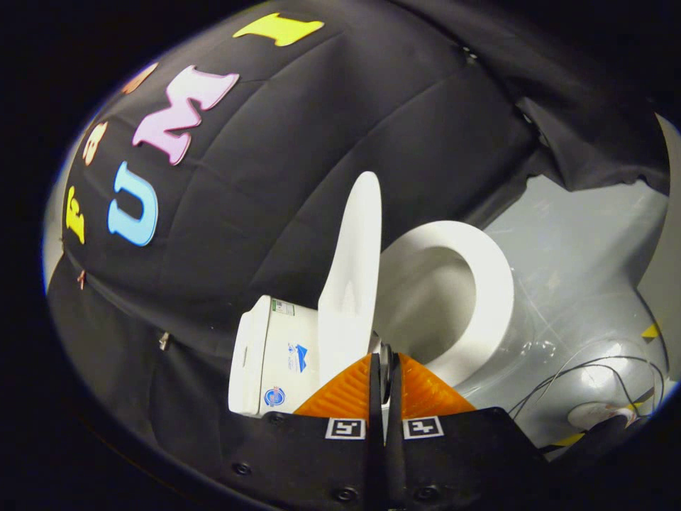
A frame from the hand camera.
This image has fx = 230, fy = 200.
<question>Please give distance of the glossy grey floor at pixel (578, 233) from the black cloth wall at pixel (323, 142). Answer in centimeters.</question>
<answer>Estimated: 103.8 cm.</answer>
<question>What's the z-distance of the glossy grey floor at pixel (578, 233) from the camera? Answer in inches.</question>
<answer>It's 20.5 in away.</answer>
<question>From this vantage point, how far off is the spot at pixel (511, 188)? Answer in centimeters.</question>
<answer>That's 87.5 cm.</answer>
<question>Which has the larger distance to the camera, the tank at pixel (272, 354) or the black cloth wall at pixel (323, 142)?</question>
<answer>The black cloth wall is further.</answer>
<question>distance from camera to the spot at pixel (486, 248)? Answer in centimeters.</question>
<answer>Maybe 33.5 cm.</answer>
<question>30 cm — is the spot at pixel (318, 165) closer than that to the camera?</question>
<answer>no</answer>
